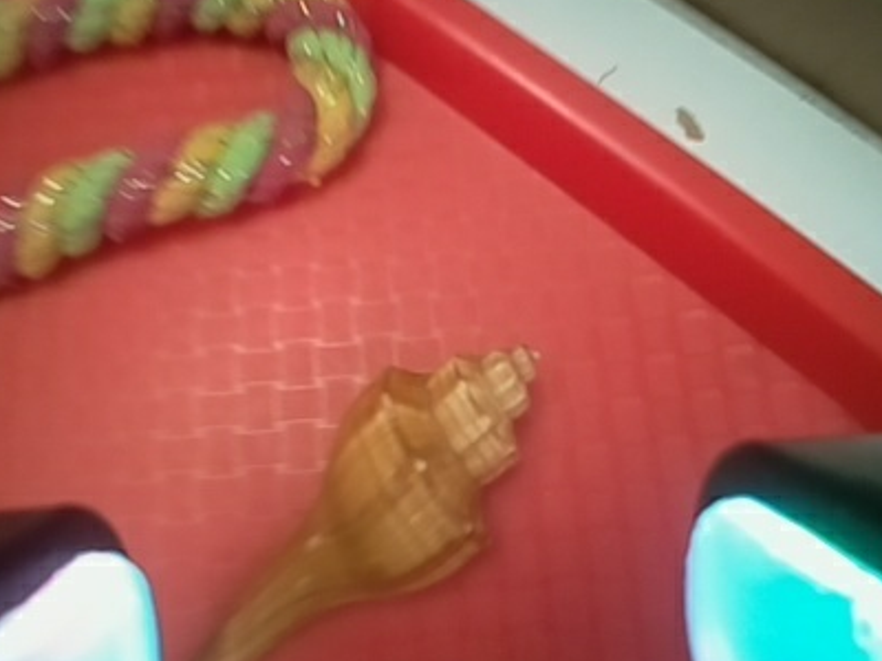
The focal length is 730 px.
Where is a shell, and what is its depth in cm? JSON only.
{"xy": [391, 525], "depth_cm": 11.6}
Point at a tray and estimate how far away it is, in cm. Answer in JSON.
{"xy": [166, 386], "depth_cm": 14.8}
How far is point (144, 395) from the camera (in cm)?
14.7
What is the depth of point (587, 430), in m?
0.145
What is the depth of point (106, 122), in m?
0.165
